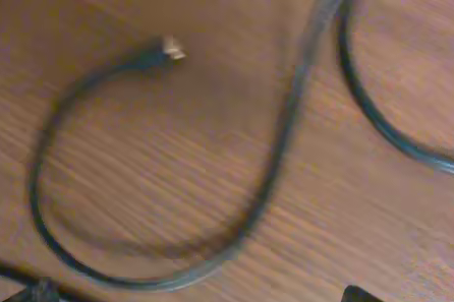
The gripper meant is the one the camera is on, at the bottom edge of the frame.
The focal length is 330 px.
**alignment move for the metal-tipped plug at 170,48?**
Left: 1 in and up: 2 in.

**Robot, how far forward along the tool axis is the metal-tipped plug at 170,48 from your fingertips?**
5 in.

